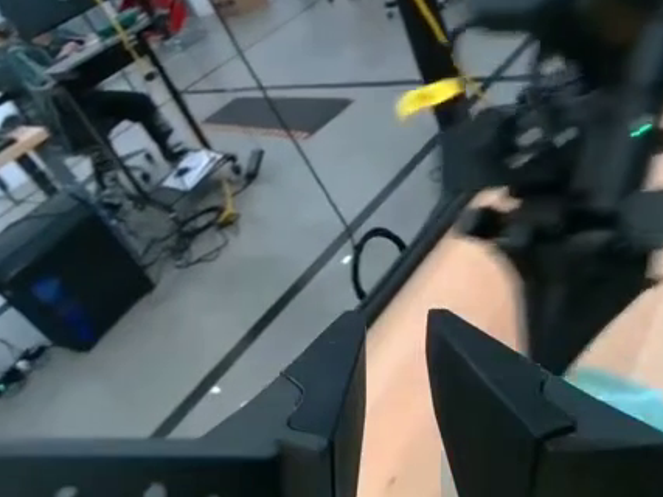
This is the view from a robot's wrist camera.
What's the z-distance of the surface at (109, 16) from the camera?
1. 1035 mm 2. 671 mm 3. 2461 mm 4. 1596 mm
3. 2461 mm
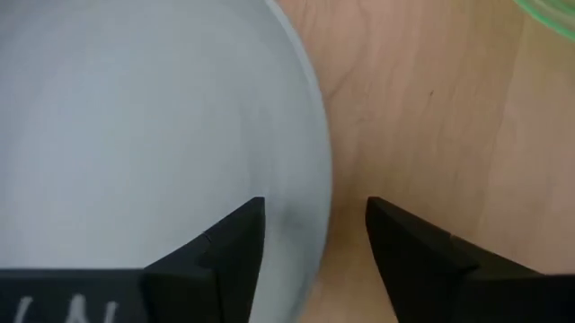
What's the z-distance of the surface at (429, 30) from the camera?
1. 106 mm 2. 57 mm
1. 106 mm
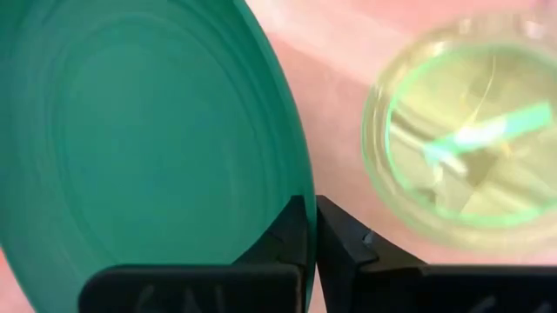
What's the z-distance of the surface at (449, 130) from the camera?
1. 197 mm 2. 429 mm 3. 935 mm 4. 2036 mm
1. 197 mm
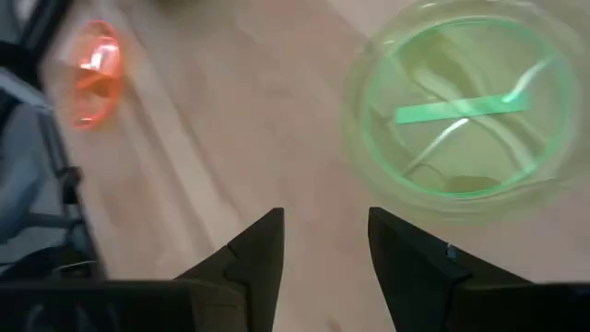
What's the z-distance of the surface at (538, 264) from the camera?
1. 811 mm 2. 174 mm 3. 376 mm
2. 174 mm
